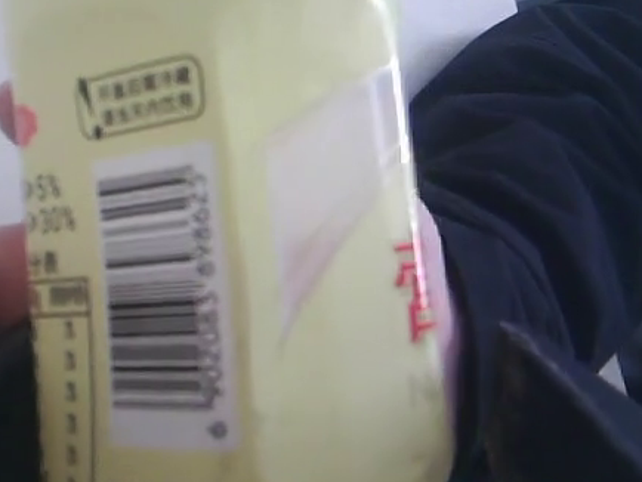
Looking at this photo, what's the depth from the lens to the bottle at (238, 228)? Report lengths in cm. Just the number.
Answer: 8.3
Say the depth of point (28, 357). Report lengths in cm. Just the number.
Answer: 10.0
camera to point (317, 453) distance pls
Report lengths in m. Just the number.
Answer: 0.088
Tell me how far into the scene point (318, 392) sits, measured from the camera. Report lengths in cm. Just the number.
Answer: 8.8
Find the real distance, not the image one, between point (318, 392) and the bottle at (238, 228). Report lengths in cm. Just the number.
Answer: 2.2
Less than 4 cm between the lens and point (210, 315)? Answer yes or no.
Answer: No
